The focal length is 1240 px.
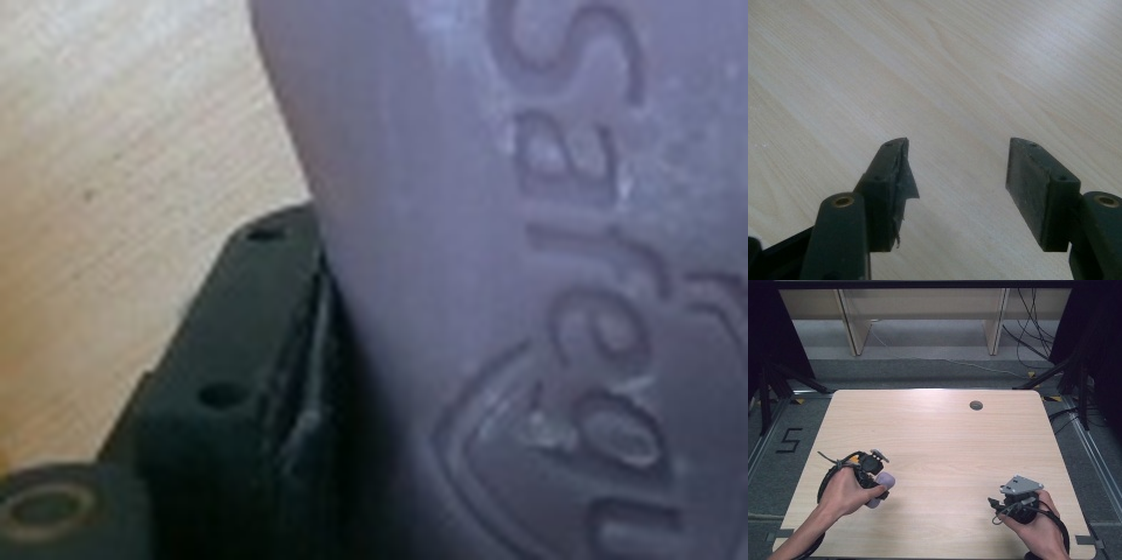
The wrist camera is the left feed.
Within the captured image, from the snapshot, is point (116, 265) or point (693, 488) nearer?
point (693, 488)

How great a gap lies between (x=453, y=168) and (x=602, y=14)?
13mm

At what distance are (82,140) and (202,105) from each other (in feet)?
0.06

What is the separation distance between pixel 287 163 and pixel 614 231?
0.369 feet

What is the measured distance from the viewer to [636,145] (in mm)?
71

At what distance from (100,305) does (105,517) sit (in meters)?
0.12

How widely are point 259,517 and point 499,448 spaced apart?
0.02 meters

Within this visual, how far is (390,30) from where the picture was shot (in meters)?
0.07

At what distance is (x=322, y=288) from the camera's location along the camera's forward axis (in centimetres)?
8.8

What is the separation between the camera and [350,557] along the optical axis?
8.9 cm

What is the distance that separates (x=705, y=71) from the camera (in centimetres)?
6.9

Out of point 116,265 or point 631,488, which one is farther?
point 116,265

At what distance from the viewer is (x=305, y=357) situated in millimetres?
82

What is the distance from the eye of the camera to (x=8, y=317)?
18.6cm

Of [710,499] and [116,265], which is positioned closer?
[710,499]

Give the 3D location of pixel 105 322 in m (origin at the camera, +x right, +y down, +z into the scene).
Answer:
(-0.038, 0.006, 0.185)

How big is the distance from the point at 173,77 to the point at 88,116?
0.01m

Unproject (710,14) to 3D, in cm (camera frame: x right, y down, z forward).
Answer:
(1.9, -1.5, 6.8)

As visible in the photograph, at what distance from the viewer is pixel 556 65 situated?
70mm

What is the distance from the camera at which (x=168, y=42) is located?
18.1 centimetres

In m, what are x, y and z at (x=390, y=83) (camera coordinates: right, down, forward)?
(0.001, -0.012, 0.073)
